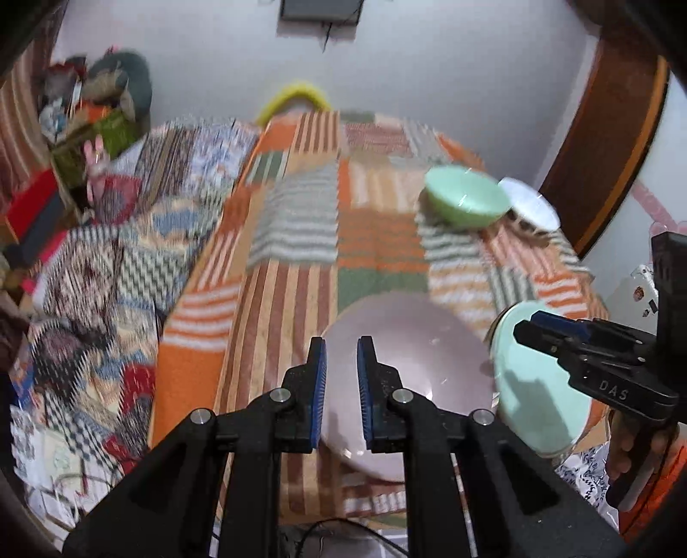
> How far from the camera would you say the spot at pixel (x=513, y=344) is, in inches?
I'd say 9.7 inches.
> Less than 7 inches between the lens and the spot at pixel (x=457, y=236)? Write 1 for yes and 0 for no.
0
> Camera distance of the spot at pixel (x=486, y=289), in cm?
It's roughly 29.6 centimeters from the lens.
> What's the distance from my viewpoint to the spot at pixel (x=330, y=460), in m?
I'd say 0.177 meters.
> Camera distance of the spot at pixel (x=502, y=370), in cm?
Approximately 22.0 centimeters.
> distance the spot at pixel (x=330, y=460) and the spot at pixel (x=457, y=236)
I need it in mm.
325 millimeters
